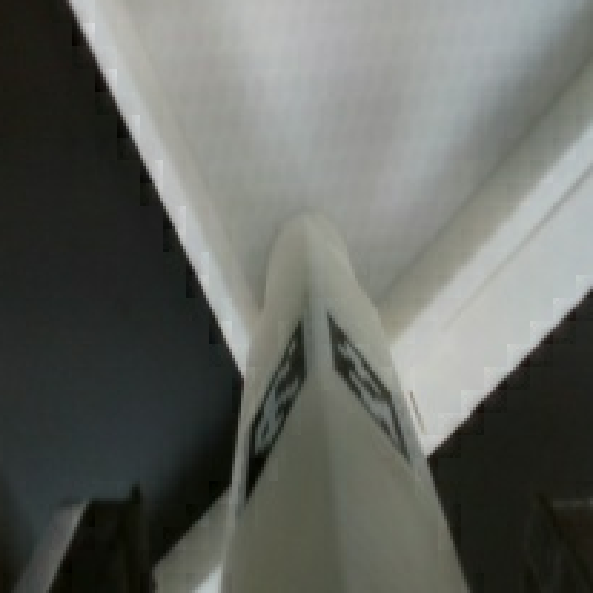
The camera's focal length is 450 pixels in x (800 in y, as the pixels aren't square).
Query: Please report the distance between the lens and the spot at pixel x=293, y=405. Use inches. Leave out the unit.
Result: 3.3
Query: How much distance separates the camera from the spot at pixel x=557, y=167? Use inches. Leave out the unit.
Result: 5.7
Query: Tell me the distance between the camera and the spot at pixel x=290, y=50. Use inches. Leave out the unit.
Result: 6.4
Query: The spot at pixel x=93, y=431 — depth? Use inches. Leave out the unit.
Result: 7.4
Query: I'm trying to figure out if the spot at pixel x=405, y=201 or the spot at pixel x=267, y=479 is closer to the camera. Which?
Result: spot at pixel x=267, y=479
Query: The spot at pixel x=15, y=118 is how far from the camera? Use inches. Leave out the unit.
Result: 6.5
